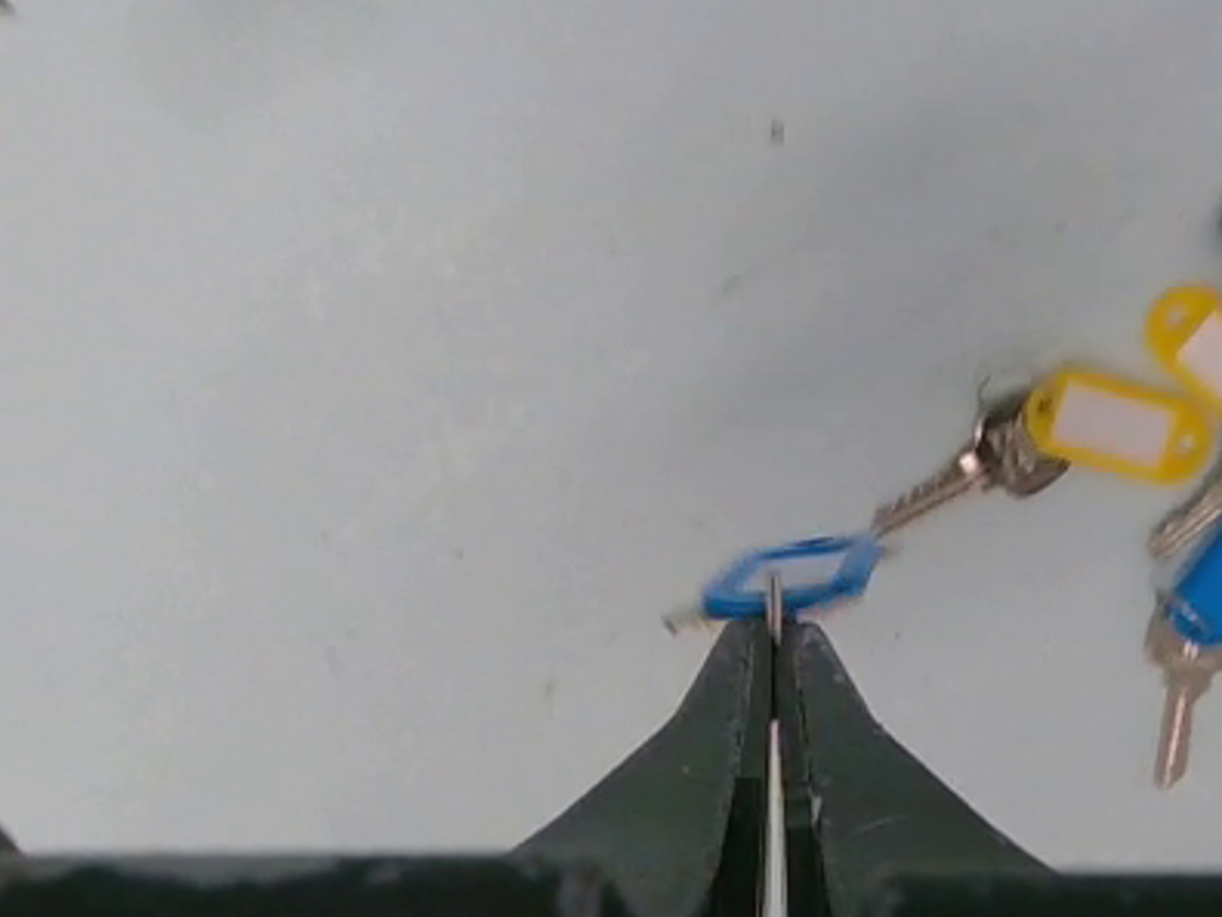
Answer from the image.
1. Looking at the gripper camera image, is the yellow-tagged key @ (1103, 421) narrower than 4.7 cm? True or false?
true
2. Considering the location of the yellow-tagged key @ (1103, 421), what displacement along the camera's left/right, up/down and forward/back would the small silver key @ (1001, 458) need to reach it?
2.5 cm right, then 0.9 cm up, then 0.1 cm back
